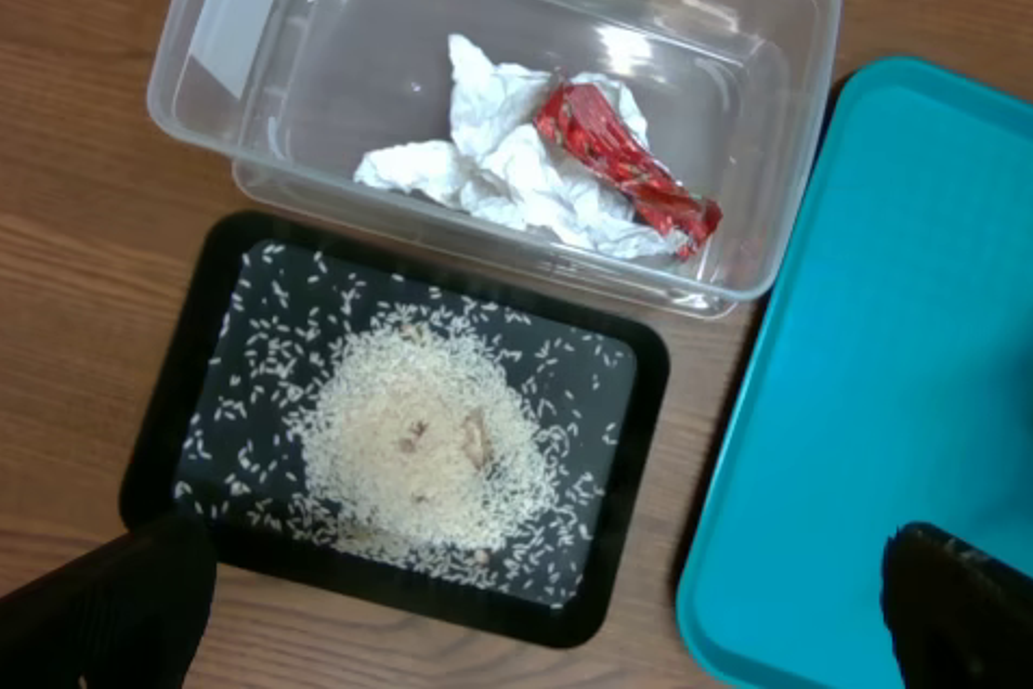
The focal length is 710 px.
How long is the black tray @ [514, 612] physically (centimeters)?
28.5 centimeters.

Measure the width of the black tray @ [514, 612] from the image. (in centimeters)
19.9 centimeters.

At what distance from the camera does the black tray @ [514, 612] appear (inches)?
16.4 inches.

